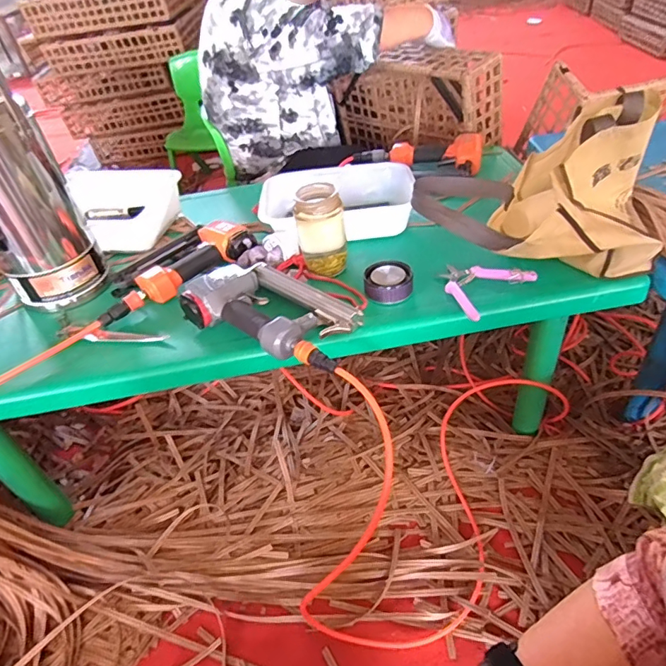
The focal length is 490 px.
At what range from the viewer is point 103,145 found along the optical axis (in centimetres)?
243.7

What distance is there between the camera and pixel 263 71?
1.156 metres

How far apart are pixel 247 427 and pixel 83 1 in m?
2.025

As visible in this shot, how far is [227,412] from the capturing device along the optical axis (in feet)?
3.940

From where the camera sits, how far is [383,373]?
1.225 m

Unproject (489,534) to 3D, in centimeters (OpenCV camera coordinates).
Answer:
(30.1, 38.7, 91.2)

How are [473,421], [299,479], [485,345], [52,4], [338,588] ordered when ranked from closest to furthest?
[338,588] < [299,479] < [473,421] < [485,345] < [52,4]

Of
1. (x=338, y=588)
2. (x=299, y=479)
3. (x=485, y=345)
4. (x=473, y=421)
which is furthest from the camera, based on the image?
(x=485, y=345)

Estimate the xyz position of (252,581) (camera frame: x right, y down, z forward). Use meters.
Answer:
(-0.145, 0.451, 0.877)

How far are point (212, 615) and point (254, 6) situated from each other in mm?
1233

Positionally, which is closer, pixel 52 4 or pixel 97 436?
pixel 97 436

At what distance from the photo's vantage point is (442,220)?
0.557 metres

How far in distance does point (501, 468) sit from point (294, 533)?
0.435 m

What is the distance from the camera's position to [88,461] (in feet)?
3.700

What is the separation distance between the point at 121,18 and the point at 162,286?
1934 mm

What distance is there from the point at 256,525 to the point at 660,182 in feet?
3.370

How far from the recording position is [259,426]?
1143 mm

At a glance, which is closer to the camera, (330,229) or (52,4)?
(330,229)

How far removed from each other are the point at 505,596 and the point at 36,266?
0.948 m

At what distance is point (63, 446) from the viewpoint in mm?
1170

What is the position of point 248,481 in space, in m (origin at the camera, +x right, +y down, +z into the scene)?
(-0.176, 0.310, 1.017)

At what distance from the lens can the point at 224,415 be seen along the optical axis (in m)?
1.194

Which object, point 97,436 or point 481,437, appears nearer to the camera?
point 481,437
